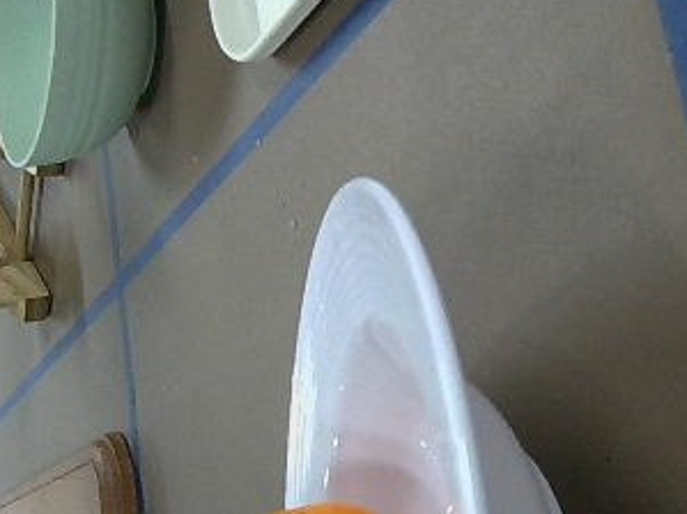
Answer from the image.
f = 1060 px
Q: Let me know the depth of point [240, 189]. Report lengths in m.
A: 0.435 m
Q: Give me the depth of point [113, 65]. Report lengths in m.
A: 0.490 m
Q: Need the closer of point [219, 51] and point [561, 370] to the camera.
A: point [561, 370]
